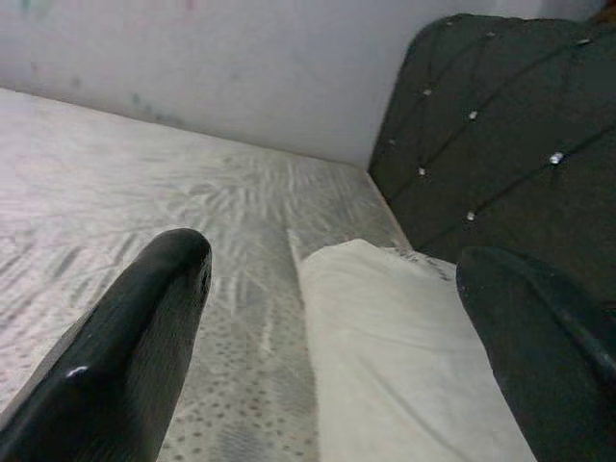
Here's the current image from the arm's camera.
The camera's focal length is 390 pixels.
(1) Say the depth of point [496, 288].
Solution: 0.085 m
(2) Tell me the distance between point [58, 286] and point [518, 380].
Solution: 0.669 m
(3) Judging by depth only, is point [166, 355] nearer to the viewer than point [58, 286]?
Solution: yes
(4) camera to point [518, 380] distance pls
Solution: 0.079 m
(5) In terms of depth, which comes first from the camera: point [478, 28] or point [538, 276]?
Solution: point [538, 276]
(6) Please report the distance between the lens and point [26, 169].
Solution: 0.854 m
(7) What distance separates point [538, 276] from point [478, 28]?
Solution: 1.039 m
